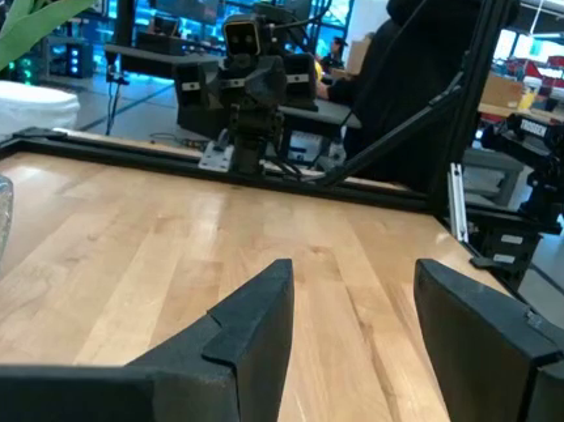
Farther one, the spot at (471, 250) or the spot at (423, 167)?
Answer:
the spot at (423, 167)
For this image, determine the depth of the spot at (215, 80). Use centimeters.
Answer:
56.3 cm
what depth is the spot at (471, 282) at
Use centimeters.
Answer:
8.6 cm
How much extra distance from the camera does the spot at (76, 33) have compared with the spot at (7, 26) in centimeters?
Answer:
439.5 cm
